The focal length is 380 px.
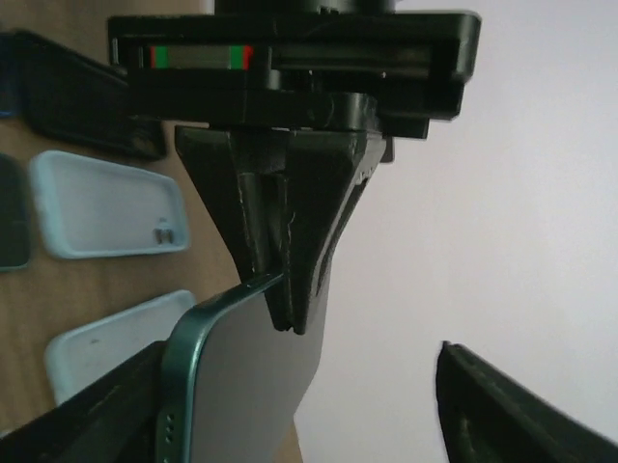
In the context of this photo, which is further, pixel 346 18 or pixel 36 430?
pixel 346 18

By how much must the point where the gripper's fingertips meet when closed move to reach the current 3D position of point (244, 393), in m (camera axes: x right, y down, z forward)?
(-0.020, 0.012, 0.013)

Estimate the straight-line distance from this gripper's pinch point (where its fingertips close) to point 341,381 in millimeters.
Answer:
527

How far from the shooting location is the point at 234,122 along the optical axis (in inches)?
3.98

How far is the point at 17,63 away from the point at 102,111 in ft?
0.24

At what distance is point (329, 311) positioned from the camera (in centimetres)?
58.3

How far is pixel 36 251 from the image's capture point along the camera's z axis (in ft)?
0.78

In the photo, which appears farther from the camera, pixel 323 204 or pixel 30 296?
pixel 30 296

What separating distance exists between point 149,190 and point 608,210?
54.9 cm

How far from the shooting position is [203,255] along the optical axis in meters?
0.43

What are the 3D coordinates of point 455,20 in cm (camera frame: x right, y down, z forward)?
(3.3, -4.7, 8.3)

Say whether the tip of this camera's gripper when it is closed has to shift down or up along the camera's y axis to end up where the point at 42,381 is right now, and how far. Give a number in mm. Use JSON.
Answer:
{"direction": "down", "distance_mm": 56}

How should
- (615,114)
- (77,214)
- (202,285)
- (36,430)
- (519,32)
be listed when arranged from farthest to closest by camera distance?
(519,32), (615,114), (202,285), (77,214), (36,430)

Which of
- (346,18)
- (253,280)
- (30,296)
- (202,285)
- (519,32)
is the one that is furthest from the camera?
(519,32)

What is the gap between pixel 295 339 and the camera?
0.17 m

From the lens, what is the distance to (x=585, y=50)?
1.581 feet

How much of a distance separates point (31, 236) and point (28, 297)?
3.9 centimetres

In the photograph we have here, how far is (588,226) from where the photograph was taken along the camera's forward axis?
19.05 inches

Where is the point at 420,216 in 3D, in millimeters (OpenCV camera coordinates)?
(164, -21, 544)

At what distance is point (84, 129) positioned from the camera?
0.969 feet

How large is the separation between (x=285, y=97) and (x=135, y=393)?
0.07 m

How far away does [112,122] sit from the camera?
32.8cm

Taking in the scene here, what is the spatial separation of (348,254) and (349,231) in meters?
0.03

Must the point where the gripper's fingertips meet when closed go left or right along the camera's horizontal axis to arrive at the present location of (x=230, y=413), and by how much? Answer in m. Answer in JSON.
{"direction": "left", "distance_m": 0.022}

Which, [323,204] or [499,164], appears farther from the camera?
[499,164]

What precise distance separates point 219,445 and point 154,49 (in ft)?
0.35

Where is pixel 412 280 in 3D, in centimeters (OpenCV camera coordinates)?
(15.4, 7.1, 54.8)
